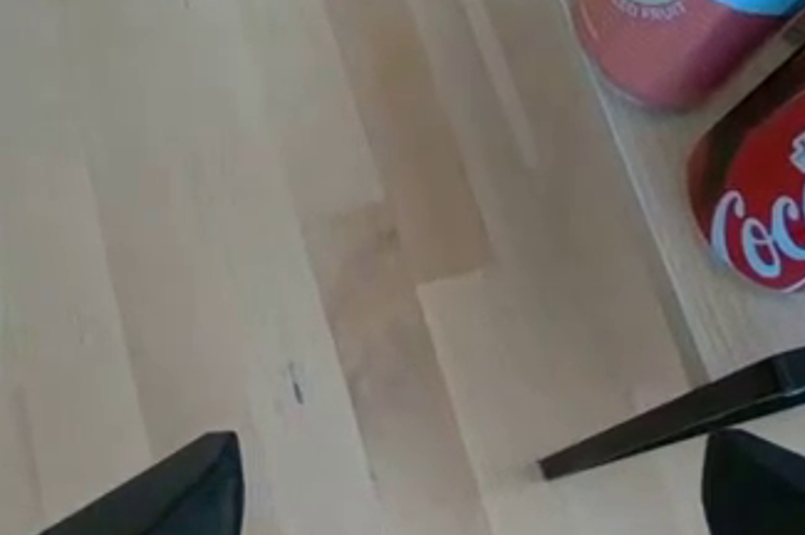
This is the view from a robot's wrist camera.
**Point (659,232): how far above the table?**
~145mm

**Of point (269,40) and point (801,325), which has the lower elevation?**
point (269,40)

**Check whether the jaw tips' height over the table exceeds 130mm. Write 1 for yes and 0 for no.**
1

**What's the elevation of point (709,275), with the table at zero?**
~146mm

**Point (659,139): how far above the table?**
~147mm

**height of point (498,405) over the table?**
~0mm

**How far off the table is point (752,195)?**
~180mm

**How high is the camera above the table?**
~367mm

